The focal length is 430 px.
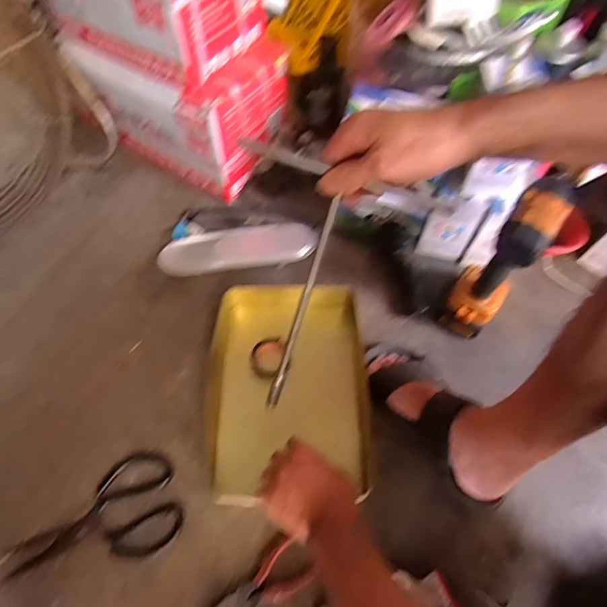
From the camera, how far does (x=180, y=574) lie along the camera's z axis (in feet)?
1.738

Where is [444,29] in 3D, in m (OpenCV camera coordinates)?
(0.213, -0.415, 0.649)

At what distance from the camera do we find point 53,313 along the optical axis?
27.86 inches

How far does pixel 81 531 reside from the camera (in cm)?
54.7

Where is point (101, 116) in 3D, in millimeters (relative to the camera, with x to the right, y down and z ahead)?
(-375, -348, 796)

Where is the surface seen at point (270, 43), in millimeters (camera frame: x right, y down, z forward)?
(-62, -498, 821)

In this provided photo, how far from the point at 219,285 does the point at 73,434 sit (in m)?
0.304

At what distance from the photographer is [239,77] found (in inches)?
28.83

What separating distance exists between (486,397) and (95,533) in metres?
0.584

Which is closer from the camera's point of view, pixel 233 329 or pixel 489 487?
pixel 489 487

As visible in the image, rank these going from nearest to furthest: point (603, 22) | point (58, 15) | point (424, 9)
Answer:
point (424, 9) → point (58, 15) → point (603, 22)

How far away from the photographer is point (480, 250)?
0.728 meters

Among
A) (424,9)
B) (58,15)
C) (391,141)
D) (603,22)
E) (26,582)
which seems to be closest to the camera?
(391,141)

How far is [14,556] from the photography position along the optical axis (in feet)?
1.754

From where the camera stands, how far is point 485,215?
26.41 inches

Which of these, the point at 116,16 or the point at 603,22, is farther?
the point at 603,22

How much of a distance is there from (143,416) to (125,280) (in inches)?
9.70

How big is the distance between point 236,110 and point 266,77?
3.16 inches

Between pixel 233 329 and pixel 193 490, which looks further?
pixel 233 329

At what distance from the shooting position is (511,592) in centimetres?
53.8

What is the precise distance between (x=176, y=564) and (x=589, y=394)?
50.5 centimetres

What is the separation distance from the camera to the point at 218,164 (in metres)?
0.754

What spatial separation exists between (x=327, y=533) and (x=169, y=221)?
2.032 ft
